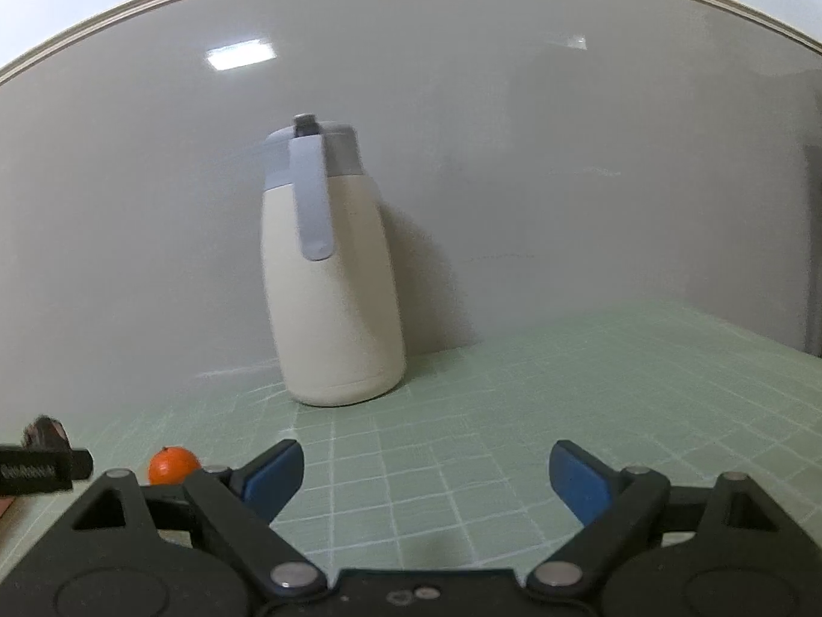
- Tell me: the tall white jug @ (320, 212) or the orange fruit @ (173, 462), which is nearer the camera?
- The orange fruit.
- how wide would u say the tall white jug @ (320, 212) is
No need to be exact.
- 12 cm.
